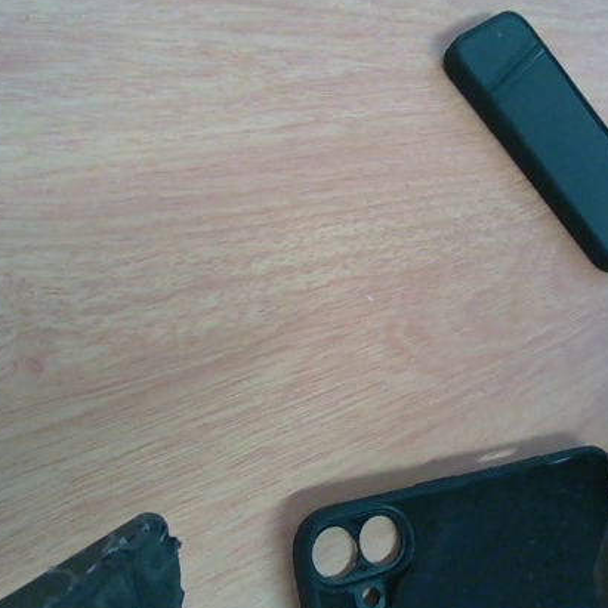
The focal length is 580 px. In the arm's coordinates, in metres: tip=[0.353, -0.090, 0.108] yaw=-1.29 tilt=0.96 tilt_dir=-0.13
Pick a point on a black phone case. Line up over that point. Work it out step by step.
Black phone case: at (499, 64)
Where the gripper would land: (222, 561)
Gap right in the image ~ 0.113 m
Gap up in the image ~ 0.257 m
Image right, in the arm's axes = (cos(yaw), sin(yaw)) = (cos(-1.29), sin(-1.29)) = (0.277, -0.961)
Image up, in the arm's axes = (-sin(yaw), cos(yaw)) = (0.961, 0.277)
Move = gap right * image right + gap up * image up = 0.113 * (0.277, -0.961) + 0.257 * (0.961, 0.277) = (0.278, -0.037) m
New position = tip + move = (0.353, -0.090) + (0.278, -0.037) = (0.631, -0.127) m
Distance to move = sqrt(0.278**2 + (-0.037)**2) = 0.280 m
Lined up to begin with (within 0.02 m)? 0.280 >= 0.02, so no
